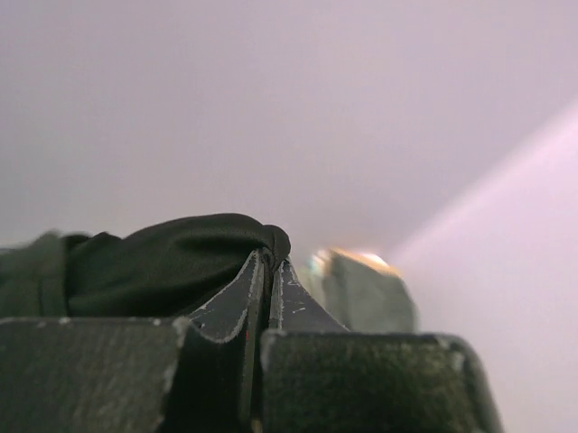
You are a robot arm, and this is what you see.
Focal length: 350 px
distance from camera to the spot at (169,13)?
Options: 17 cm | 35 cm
35 cm
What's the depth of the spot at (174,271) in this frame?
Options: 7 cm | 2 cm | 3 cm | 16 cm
16 cm
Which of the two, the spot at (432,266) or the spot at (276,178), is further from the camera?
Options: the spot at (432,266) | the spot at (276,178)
the spot at (432,266)
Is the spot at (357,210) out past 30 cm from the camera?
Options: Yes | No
Yes
